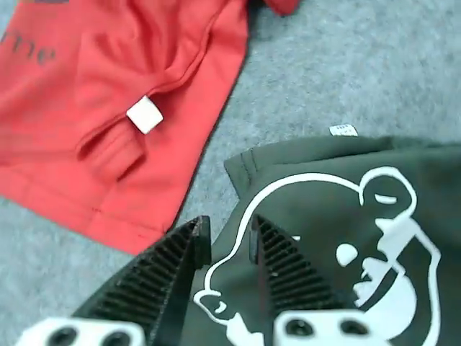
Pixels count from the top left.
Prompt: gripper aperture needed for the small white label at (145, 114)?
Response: 1.6 cm

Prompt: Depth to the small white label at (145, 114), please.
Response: 18.7 cm

